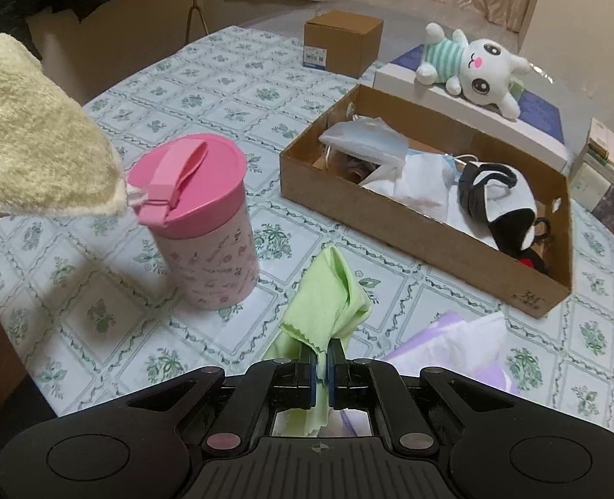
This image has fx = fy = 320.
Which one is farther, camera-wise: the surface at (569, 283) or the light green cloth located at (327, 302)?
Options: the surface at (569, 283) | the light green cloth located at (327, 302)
the surface at (569, 283)
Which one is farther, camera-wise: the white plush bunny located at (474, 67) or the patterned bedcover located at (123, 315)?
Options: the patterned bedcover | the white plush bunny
the white plush bunny
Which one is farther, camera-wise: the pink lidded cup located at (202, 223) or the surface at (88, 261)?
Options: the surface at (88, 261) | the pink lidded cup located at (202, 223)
the surface at (88, 261)
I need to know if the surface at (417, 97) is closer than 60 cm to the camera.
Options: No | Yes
Yes
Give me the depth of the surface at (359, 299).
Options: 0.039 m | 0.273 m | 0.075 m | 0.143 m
0.143 m
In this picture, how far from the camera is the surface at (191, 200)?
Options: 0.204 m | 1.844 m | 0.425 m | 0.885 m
0.204 m
